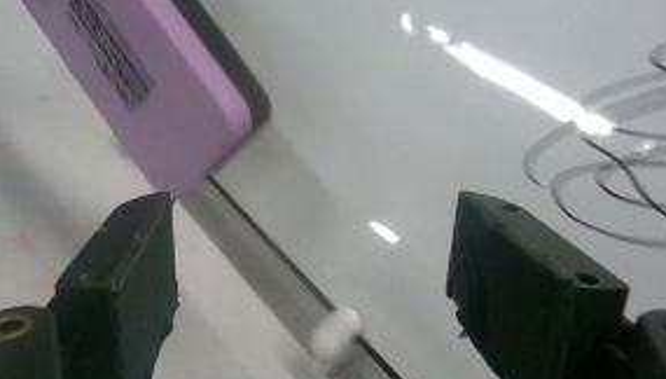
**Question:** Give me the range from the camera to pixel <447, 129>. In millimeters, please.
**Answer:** Around 210 mm

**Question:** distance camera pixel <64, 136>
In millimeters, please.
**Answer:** Around 293 mm

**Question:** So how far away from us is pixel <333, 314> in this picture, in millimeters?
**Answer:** Around 205 mm

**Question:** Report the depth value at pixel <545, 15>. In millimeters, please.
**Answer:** Around 206 mm

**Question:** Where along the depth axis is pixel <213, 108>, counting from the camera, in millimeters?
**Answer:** Around 164 mm

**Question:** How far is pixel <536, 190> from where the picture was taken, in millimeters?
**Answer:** Around 192 mm

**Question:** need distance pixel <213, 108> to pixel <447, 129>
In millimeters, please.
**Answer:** Around 96 mm

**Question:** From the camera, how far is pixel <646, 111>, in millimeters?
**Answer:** Around 185 mm

